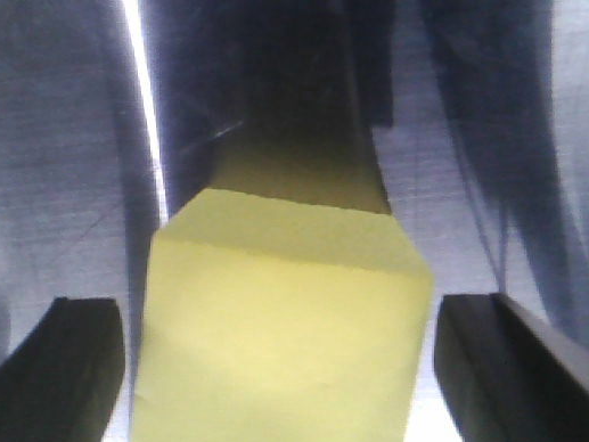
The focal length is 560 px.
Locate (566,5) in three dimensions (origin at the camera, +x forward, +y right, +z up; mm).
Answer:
(155, 75, 60)

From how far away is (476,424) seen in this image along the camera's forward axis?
9.5cm

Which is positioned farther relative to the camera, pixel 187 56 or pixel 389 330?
pixel 187 56

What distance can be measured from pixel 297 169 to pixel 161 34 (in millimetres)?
56

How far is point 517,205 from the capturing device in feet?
0.555

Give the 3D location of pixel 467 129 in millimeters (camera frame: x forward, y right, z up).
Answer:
(164, 50, 27)

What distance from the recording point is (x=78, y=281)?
18.0 cm

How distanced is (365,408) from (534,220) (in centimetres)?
8.5

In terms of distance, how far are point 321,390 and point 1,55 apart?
0.134m

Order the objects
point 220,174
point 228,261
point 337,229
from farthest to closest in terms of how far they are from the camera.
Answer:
1. point 220,174
2. point 337,229
3. point 228,261

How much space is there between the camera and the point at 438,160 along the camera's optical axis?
16.6cm

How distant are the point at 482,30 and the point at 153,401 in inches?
5.08

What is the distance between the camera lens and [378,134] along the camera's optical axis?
0.165 m

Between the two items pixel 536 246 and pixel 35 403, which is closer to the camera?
pixel 35 403

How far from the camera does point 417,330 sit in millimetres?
118

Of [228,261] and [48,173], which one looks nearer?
[228,261]

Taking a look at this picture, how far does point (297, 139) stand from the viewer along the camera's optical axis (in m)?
0.165

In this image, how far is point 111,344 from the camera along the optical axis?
108mm

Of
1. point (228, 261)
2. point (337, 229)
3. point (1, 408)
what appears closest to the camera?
point (1, 408)

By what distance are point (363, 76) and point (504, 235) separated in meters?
0.064

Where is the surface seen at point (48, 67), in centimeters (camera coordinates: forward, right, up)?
(16.5, -7.4, 4.6)

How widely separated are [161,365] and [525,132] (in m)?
0.118

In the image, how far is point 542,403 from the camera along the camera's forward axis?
86 mm
